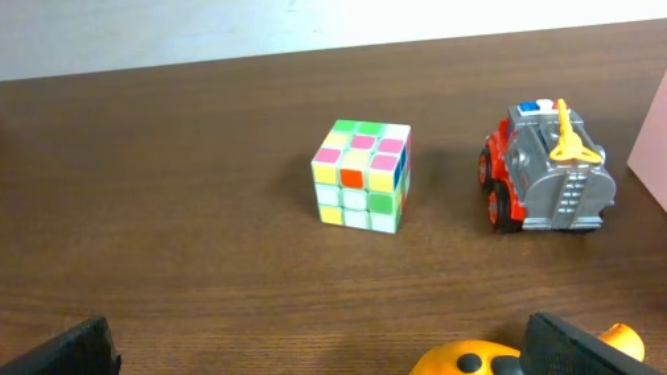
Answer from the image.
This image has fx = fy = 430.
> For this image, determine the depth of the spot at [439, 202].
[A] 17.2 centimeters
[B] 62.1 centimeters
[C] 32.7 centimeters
C
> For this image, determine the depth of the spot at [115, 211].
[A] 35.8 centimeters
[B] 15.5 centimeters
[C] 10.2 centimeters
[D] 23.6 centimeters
A
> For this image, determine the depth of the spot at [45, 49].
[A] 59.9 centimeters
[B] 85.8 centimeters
A
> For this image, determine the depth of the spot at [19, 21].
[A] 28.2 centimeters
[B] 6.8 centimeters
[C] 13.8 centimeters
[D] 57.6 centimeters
D
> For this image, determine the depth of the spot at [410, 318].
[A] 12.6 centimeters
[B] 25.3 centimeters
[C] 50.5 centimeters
B
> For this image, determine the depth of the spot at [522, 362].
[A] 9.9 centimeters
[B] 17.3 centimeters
A
